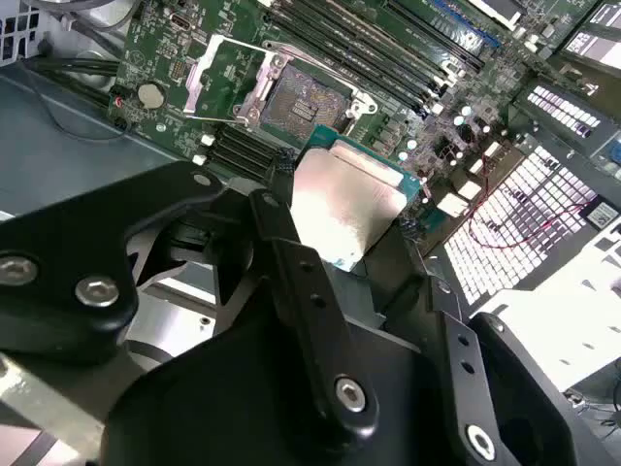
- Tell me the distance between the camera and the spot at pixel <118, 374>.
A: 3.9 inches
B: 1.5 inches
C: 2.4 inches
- C: 2.4 inches
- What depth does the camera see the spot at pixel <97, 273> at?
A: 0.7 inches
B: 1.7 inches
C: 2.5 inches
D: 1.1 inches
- C: 2.5 inches
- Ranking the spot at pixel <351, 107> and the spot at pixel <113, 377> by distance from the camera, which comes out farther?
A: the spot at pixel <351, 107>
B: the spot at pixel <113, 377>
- A: the spot at pixel <351, 107>
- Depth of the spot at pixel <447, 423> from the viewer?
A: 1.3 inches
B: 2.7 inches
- B: 2.7 inches
